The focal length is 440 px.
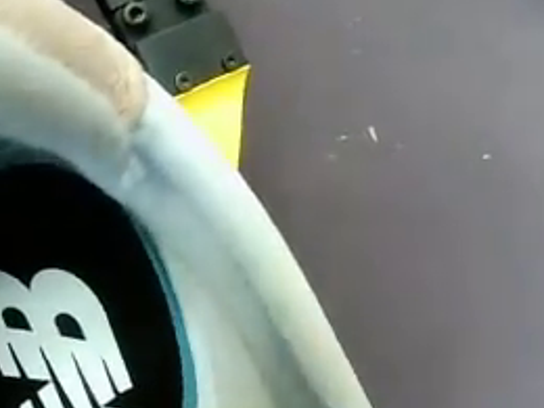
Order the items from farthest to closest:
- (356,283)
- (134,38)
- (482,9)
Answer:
(482,9)
(356,283)
(134,38)

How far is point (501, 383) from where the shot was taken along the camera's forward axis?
16.3cm

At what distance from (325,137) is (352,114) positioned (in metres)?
0.014

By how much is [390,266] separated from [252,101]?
0.238ft

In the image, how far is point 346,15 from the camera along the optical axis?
0.157 m

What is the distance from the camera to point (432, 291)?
6.09 inches

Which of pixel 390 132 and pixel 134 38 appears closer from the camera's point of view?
pixel 134 38

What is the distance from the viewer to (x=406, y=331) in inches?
5.92

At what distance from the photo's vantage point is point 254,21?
146mm

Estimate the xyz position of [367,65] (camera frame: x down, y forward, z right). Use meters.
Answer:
(-0.051, 0.156, 0.037)

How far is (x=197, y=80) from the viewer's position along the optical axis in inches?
3.31

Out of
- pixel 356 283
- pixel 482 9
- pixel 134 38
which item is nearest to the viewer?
pixel 134 38

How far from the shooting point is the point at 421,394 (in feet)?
0.495

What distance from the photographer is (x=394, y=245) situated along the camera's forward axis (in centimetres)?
15.2

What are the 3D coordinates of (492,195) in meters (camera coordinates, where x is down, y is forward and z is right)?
(-0.007, 0.167, 0.092)

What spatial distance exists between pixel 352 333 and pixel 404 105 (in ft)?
0.276

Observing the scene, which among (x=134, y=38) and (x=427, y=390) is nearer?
(x=134, y=38)

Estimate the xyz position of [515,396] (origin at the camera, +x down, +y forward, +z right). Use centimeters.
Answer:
(7.8, 16.5, 11.7)

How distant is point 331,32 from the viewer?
15.4 centimetres

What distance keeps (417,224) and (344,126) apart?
0.043 m

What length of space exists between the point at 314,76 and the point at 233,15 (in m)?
0.035

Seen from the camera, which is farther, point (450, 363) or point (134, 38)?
point (450, 363)

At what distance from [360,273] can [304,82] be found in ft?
0.218
